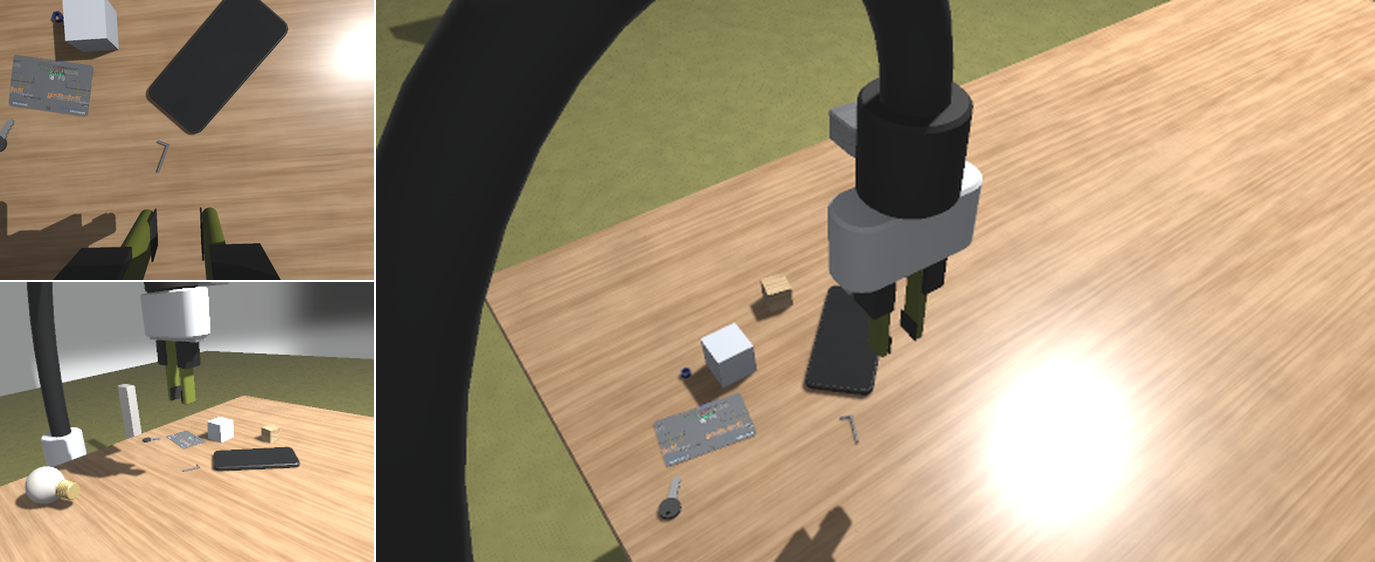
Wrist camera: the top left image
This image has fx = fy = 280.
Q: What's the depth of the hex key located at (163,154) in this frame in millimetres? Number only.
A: 289
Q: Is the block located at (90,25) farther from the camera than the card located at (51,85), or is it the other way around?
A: card
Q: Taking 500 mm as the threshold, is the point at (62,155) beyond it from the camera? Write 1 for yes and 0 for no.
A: 0
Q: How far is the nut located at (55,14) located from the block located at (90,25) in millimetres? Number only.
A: 67
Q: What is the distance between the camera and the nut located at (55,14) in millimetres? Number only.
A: 287
